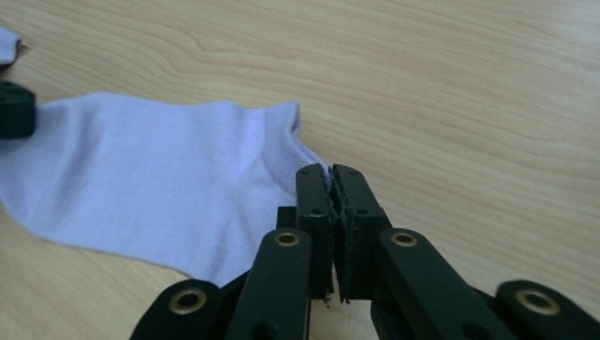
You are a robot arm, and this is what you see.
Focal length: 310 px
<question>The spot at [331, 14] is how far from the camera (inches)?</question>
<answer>Approximately 8.9 inches</answer>
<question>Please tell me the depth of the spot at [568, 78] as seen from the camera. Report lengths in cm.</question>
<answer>Approximately 17.7 centimeters</answer>
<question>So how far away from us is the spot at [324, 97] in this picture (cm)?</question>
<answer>Approximately 18.4 centimeters</answer>
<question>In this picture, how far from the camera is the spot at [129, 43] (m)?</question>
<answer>Approximately 0.230 meters</answer>
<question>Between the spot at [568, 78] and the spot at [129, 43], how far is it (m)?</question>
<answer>Approximately 0.291 meters</answer>
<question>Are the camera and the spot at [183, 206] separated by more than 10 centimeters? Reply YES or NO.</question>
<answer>YES</answer>
